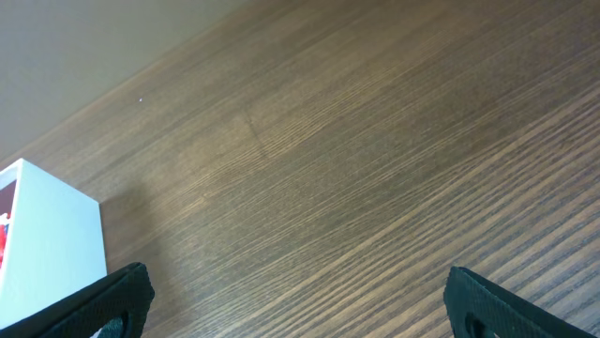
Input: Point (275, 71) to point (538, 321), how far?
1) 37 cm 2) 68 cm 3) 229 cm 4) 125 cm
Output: 1)
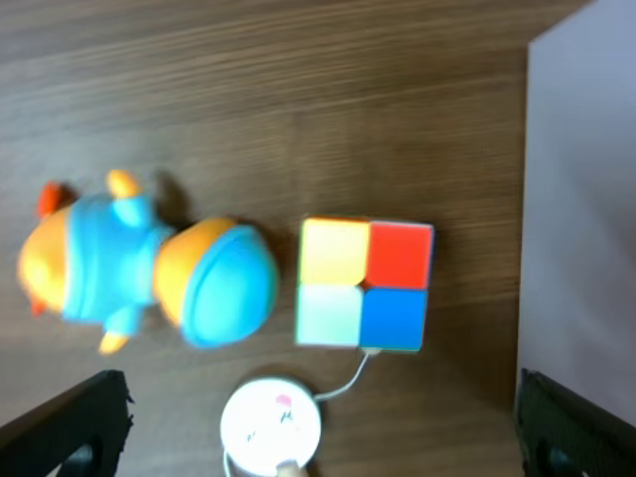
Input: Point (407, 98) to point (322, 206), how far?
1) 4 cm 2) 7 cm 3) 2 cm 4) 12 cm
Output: 2)
